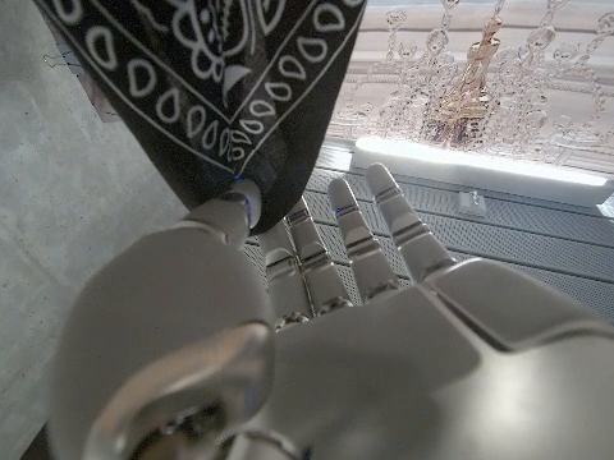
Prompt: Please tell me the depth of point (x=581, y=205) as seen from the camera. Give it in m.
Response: 1.490

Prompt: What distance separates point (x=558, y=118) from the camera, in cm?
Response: 37.8

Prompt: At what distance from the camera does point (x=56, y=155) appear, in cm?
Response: 70.0

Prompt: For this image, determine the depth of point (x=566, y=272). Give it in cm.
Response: 122.6

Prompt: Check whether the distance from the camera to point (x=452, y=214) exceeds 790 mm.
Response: Yes.

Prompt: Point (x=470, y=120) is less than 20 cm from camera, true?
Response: No.

